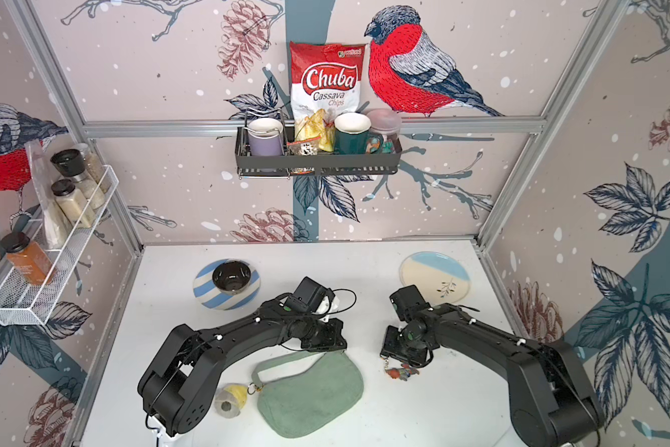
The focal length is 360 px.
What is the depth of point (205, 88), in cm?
91.8
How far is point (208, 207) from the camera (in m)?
1.179
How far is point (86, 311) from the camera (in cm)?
99.3
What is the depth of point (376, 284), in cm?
112.8
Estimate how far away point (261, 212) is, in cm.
119.7
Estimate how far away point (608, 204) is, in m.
0.785
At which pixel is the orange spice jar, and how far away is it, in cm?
(21, 251), 66.0 cm
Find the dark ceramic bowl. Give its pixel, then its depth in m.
(224, 273), 1.074 m
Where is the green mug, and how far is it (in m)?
(354, 133), 0.812 m
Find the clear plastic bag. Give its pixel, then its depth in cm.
(42, 148), 84.0 cm
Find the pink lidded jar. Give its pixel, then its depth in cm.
(385, 123), 85.9 cm
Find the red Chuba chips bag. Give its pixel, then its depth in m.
(327, 77), 0.796 m
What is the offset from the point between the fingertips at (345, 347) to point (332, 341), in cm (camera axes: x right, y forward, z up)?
-4.1, -10.0, 3.2
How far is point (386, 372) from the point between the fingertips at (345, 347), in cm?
13.7
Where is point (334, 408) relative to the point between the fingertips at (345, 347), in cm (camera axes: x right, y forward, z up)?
-2.8, -1.9, -14.1
